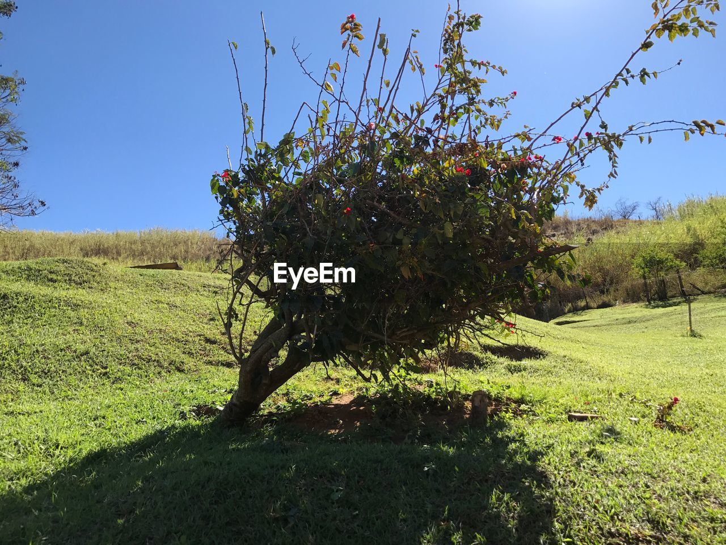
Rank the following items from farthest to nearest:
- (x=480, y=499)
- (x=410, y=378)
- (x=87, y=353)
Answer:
(x=87, y=353)
(x=410, y=378)
(x=480, y=499)

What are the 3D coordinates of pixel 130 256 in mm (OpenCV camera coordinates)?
(-8485, -591, 18312)

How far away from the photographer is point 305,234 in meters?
3.88

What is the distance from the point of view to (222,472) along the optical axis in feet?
11.4

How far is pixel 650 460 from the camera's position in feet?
12.7

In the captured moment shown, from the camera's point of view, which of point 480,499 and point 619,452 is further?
point 619,452

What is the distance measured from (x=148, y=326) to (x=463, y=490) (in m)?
7.47

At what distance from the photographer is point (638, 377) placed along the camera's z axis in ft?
26.1

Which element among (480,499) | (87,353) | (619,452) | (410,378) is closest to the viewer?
(480,499)

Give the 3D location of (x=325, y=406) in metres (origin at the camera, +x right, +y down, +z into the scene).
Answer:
(-0.42, 1.49, 5.56)

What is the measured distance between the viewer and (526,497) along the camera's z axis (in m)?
3.25

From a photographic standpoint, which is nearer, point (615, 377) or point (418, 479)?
point (418, 479)

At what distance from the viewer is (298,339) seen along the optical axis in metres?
4.11

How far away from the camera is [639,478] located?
352 centimetres

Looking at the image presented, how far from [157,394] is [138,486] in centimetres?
330

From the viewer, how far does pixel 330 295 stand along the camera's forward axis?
4086 mm

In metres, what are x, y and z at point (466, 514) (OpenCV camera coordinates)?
(0.65, 1.51, 3.12)

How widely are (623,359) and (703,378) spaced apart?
270 centimetres

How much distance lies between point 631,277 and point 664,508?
25.5 metres

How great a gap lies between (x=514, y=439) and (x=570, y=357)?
19.0 ft

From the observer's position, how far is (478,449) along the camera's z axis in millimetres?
3975

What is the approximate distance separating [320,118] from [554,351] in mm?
7722

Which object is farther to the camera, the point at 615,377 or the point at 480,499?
the point at 615,377
